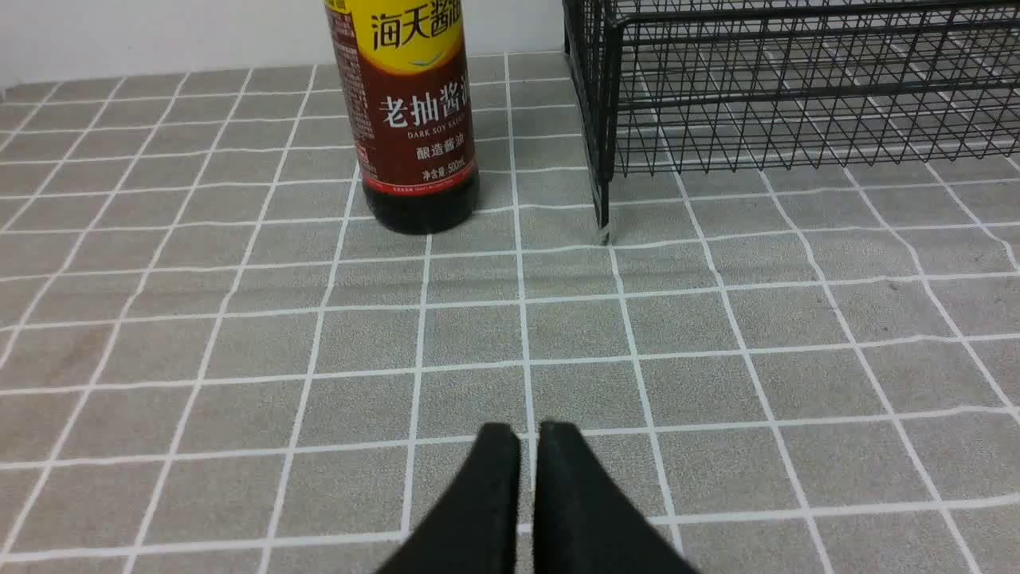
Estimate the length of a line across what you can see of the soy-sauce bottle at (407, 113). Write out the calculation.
Physical size ≈ 6.0 cm
Edge pixels: (349, 119), (471, 107)
Size in the image = √((471 − 349)² + (119 − 107)²) = 123 px
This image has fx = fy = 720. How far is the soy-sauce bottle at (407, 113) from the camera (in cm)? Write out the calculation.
Distance = focal length × physical size ÷ size in the image = 720 × 6.0 ÷ 123 = 35.1 cm
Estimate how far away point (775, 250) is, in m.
0.37
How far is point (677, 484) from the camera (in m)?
0.27
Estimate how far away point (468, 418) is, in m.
0.29
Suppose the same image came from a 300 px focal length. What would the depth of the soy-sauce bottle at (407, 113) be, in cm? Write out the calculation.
Distance = focal length × physical size ÷ size in the image = 300 × 6.0 ÷ 123 = 14.6 cm
